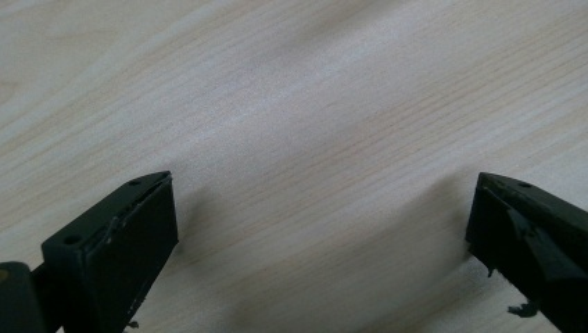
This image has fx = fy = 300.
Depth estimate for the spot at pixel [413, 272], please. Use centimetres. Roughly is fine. 10
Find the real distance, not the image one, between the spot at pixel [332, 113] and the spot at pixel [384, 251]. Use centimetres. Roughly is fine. 5
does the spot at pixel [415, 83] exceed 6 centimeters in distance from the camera yes
